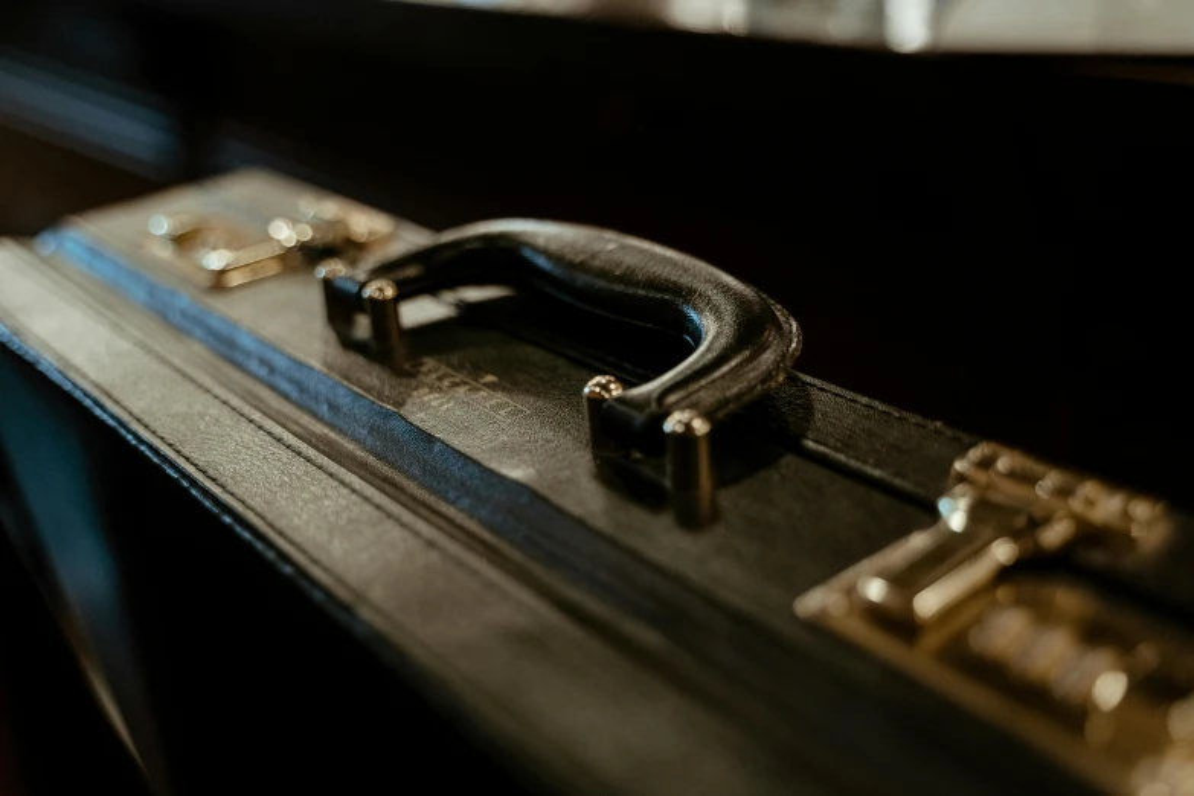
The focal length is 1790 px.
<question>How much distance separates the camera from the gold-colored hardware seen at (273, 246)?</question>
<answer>54.2 cm</answer>
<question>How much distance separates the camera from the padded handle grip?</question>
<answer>43.4 cm</answer>
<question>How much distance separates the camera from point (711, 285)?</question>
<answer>41.6 cm</answer>
